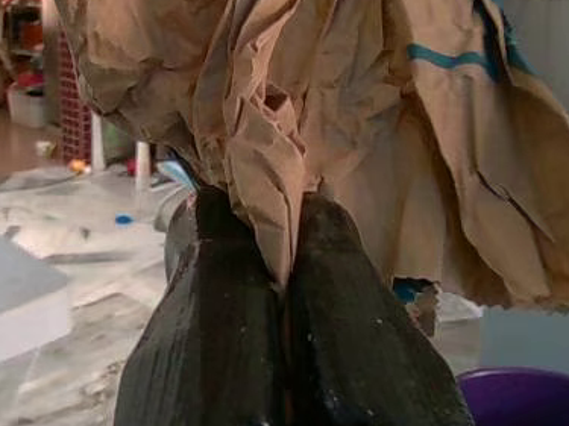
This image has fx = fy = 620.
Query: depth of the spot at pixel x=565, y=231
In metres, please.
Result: ~0.129 metres
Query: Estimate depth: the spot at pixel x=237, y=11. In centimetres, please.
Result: ~9.6 centimetres
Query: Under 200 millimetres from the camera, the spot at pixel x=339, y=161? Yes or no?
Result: yes
